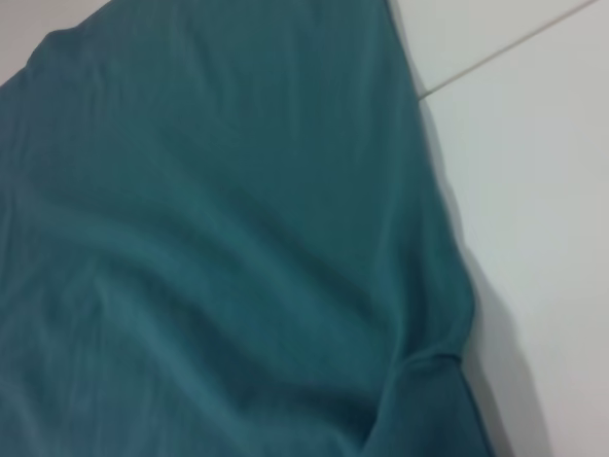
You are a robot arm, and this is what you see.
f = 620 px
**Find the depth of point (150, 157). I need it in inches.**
The depth is 16.8 in.

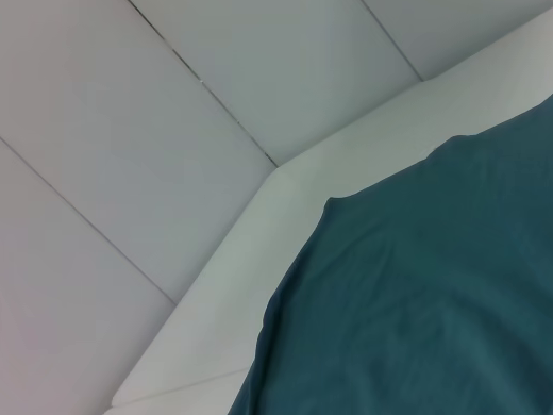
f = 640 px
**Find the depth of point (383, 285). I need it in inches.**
The depth is 24.6 in.

